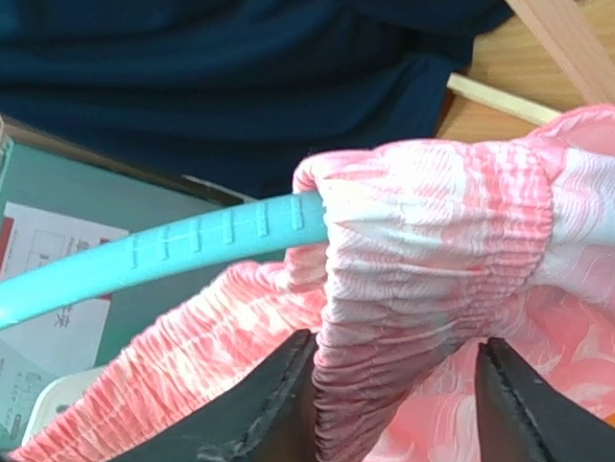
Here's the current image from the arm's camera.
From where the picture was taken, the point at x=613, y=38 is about 22.0 inches away.
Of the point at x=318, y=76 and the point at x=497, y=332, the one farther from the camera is the point at x=318, y=76.
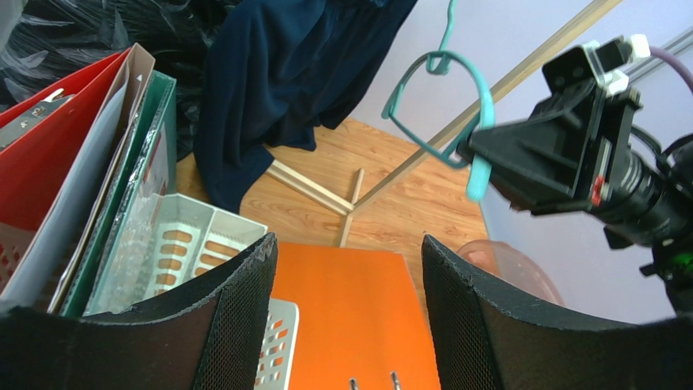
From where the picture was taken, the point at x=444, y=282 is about 4.5 inches away.
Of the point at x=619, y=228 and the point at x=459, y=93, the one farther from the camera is the point at x=459, y=93.
